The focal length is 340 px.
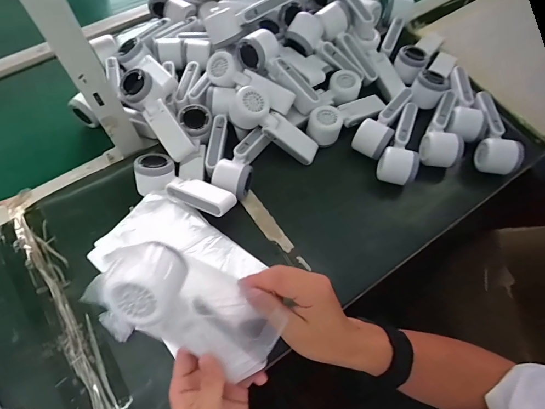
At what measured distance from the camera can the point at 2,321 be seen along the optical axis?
1.578ft

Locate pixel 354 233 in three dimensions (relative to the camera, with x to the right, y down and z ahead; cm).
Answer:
(14.6, 5.2, 61.1)

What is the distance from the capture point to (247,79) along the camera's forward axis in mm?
595

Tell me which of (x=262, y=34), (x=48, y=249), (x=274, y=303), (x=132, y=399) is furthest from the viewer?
(x=262, y=34)

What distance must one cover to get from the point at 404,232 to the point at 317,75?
310 mm

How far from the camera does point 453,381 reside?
375mm

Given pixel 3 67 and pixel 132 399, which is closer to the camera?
pixel 132 399

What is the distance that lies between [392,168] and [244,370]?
15.57 inches

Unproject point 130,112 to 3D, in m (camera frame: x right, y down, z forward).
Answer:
(-0.250, -0.161, 0.602)

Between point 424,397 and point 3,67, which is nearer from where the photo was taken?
point 424,397

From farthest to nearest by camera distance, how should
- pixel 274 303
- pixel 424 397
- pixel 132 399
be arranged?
pixel 132 399, pixel 424 397, pixel 274 303

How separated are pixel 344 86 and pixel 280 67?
13.6 centimetres

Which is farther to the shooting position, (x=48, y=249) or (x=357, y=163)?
(x=357, y=163)

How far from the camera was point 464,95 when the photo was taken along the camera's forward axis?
2.024ft

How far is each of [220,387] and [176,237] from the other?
0.720 ft

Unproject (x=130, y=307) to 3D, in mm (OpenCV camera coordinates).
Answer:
(-119, 86, 288)

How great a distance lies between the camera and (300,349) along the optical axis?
0.335 metres

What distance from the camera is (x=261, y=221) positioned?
1.821 ft

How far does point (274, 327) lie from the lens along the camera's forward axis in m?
0.332

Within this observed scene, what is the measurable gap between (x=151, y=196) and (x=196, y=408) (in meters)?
0.296

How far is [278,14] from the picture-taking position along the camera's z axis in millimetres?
664

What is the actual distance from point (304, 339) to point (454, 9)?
84.7 centimetres

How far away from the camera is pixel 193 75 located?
64.4 cm
